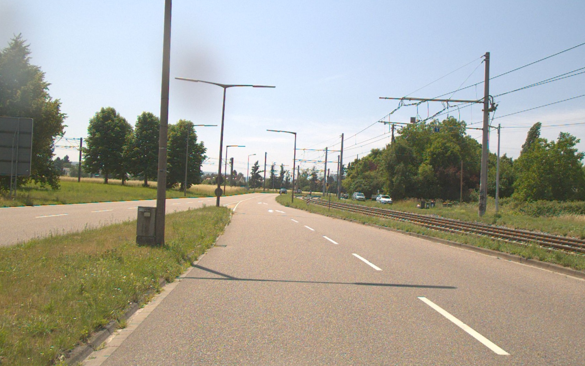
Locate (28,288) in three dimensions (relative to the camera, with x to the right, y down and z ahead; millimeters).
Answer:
(-3142, 1200, 6644)

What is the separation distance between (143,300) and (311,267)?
15.4ft

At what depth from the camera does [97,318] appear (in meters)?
5.83

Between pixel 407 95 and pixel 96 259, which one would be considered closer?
pixel 96 259

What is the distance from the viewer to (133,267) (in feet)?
29.6

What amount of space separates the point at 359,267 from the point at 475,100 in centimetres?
2836

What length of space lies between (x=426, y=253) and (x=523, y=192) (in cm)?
5015

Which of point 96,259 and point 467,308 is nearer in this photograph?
point 467,308

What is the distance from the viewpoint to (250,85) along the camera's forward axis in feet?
135

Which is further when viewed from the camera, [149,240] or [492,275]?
[149,240]

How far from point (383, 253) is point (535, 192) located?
174 ft

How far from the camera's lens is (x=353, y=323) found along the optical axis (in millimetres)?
6348

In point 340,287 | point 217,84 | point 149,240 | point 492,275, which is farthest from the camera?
point 217,84

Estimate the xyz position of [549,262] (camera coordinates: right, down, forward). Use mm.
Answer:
(5648, 1660, 12200)

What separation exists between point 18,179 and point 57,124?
13.7 ft

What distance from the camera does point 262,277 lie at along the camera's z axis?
991cm

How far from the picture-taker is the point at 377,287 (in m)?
9.02

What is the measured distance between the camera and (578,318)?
6.98m

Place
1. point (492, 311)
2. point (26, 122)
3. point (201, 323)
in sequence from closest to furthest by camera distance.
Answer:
point (201, 323) < point (492, 311) < point (26, 122)

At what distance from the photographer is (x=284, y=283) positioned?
9262 mm

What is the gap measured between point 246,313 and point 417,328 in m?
2.07

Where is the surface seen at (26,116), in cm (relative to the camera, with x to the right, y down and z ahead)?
(-1657, -395, 3495)

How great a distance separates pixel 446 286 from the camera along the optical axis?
9381 millimetres
